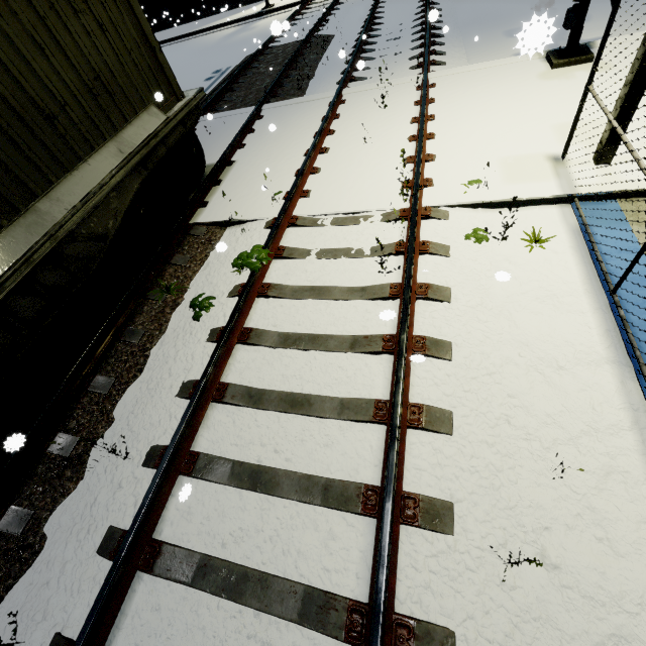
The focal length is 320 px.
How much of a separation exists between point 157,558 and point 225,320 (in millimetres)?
2597

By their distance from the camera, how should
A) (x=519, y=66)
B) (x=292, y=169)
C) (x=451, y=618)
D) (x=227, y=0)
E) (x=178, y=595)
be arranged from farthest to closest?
(x=227, y=0), (x=519, y=66), (x=292, y=169), (x=178, y=595), (x=451, y=618)

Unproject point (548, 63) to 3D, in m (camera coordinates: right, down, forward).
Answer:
(4.68, -5.39, 6.70)

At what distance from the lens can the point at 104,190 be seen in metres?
4.38

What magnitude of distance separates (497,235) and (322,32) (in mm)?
14414

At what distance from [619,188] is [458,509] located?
176 inches

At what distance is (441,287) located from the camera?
12.6ft

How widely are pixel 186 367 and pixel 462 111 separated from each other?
6.84 metres

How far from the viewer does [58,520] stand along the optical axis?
3.32m

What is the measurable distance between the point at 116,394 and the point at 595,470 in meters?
5.06

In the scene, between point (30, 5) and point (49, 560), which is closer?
point (49, 560)

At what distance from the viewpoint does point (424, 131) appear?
6.07m

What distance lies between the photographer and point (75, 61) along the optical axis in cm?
417

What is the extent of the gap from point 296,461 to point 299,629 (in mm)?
1153

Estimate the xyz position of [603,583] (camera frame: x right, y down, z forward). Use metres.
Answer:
(1.89, 1.76, 2.18)

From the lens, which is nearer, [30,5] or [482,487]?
[482,487]

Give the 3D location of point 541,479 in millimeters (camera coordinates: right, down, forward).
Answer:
(1763, 1266, 2605)

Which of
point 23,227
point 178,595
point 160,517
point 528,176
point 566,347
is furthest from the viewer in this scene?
point 528,176

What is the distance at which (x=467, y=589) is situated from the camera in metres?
2.26

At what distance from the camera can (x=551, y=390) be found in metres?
3.00

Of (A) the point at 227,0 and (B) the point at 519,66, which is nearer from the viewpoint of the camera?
(B) the point at 519,66

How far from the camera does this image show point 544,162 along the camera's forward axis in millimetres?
4781

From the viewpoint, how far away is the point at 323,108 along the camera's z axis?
8016 mm
